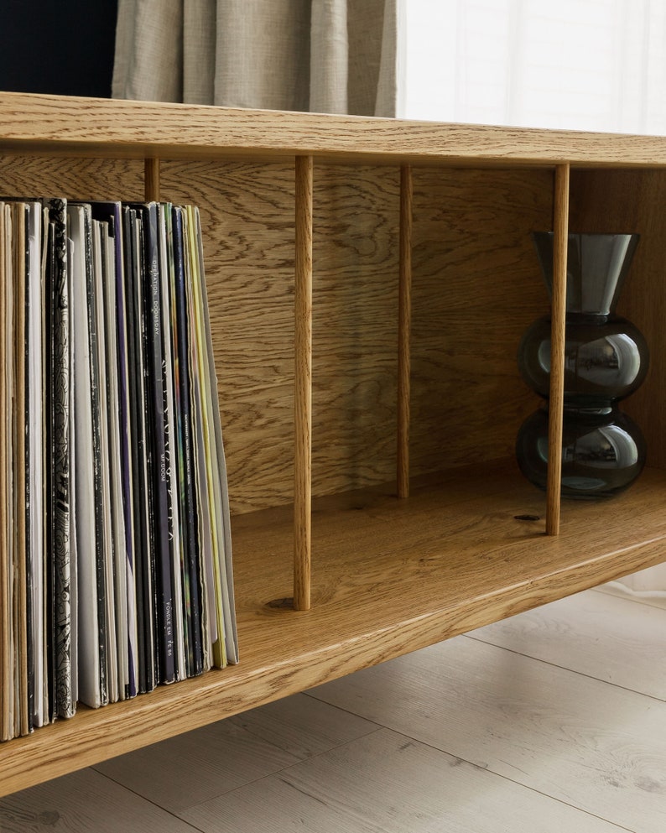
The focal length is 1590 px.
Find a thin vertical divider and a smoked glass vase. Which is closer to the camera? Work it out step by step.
Thin vertical divider: at (304, 387), depth ≈ 126.1 cm
Smoked glass vase: at (586, 372), depth ≈ 160.4 cm
Comparison: 126.1 < 160.4
Closer: thin vertical divider
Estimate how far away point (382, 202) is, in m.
1.68
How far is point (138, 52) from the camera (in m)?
1.75
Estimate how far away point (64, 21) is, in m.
1.74
